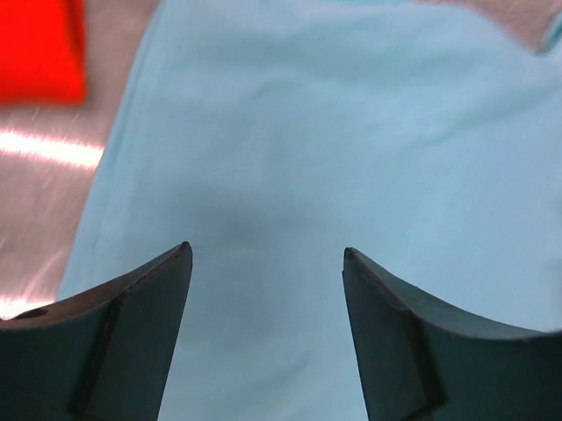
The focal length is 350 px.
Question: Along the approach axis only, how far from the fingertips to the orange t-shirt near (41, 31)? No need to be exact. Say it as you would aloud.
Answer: Ten centimetres

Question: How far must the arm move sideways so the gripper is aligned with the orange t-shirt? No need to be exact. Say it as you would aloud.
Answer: Left: twelve centimetres

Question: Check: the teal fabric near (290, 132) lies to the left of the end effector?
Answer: No

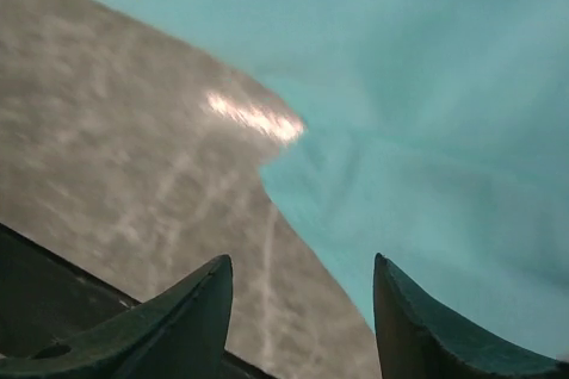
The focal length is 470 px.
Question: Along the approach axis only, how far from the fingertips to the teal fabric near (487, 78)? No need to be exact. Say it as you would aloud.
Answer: Nine centimetres

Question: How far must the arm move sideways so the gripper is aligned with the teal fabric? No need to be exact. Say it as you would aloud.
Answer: Right: eight centimetres

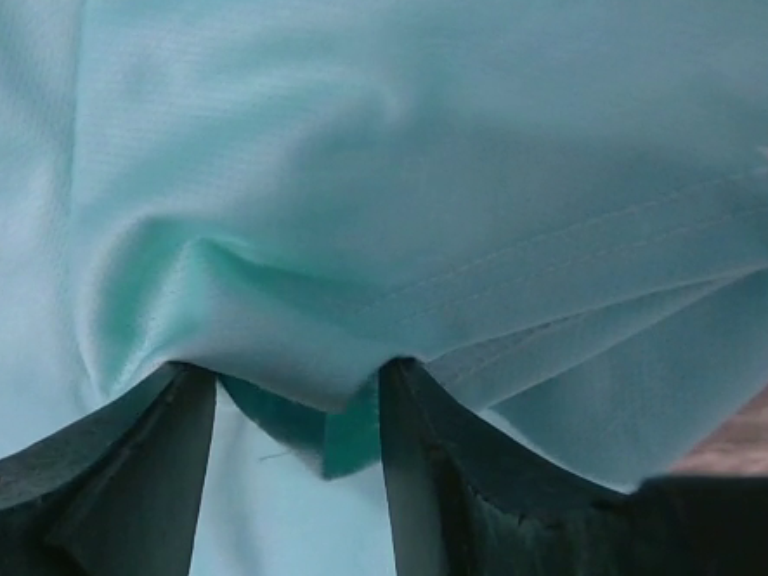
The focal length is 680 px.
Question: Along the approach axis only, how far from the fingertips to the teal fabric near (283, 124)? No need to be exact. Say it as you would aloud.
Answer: Two centimetres

